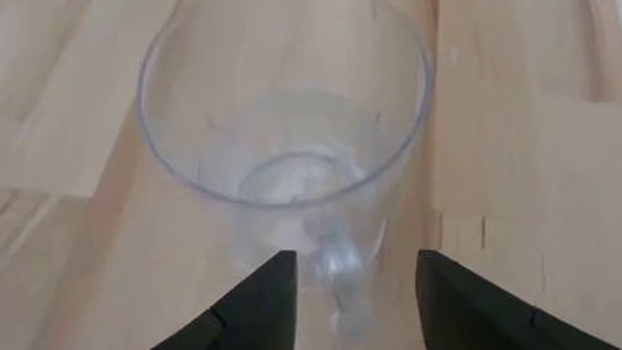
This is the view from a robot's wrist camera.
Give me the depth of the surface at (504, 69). approximately 8.7 in
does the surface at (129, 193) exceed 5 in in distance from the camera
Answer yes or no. yes
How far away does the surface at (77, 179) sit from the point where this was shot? approximately 7.8 in
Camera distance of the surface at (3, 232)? approximately 7.4 in
